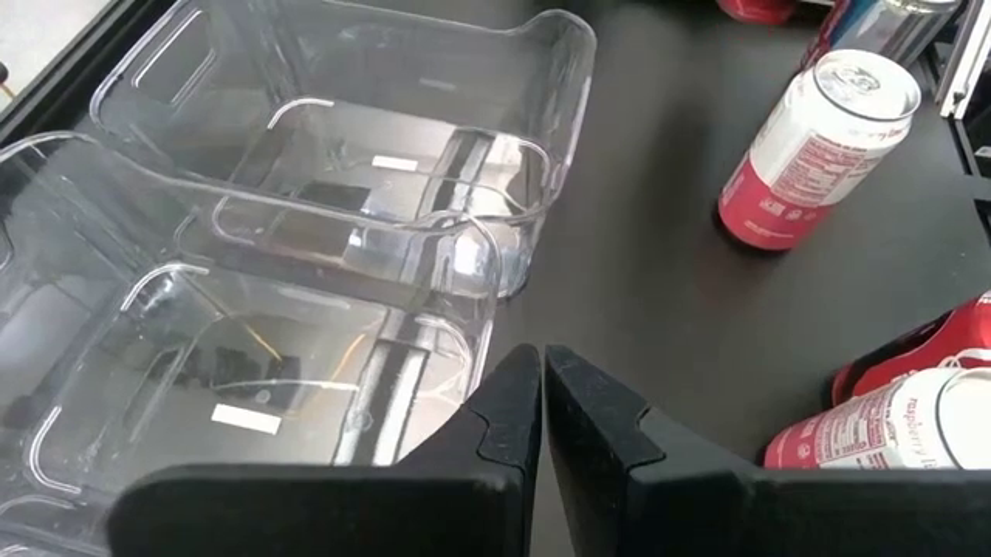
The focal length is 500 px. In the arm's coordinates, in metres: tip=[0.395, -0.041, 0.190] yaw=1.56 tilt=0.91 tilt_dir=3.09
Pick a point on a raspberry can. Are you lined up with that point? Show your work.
Raspberry can: at (838, 123)
Where the gripper would land if it went straight down: (500, 505)
Gap right in the picture ≈ 0.172 m
Gap up in the picture ≈ 0.171 m
Picture right, in the arm's axes = (cos(yaw), sin(yaw)) = (cos(1.56), sin(1.56)) = (0.011, 1.000)
Picture up, in the arm's axes = (-sin(yaw), cos(yaw)) = (-1.000, 0.011)
Move = gap right × picture right + gap up × picture up = 0.172 × (0.011, 1.000) + 0.171 × (-1.000, 0.011) = (-0.169, 0.174) m
Target = tip + move = (0.395, -0.041) + (-0.169, 0.174) = (0.226, 0.133) m
Length of the move = √((-0.169)² + 0.174²) = 0.243 m
Lined up (within 0.02 m)? 0.243 ≥ 0.02, so no
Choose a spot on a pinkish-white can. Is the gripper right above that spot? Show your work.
Pinkish-white can: at (909, 426)
Where the gripper would land if it went straight down: (500, 505)
Gap right in the picture ≈ 0.149 m
Gap up in the picture ≈ 0.013 m
Picture right, in the arm's axes = (cos(yaw), sin(yaw)) = (cos(1.56), sin(1.56)) = (0.011, 1.000)
Picture up, in the arm's axes = (-sin(yaw), cos(yaw)) = (-1.000, 0.011)
Move = gap right × picture right + gap up × picture up = 0.149 × (0.011, 1.000) + 0.013 × (-1.000, 0.011) = (-0.011, 0.149) m
Target = tip + move = (0.395, -0.041) + (-0.011, 0.149) = (0.384, 0.108) m
Length of the move = √((-0.011)² + 0.149²) = 0.149 m
Lined up (within 0.02 m)? 0.149 ≥ 0.02, so no
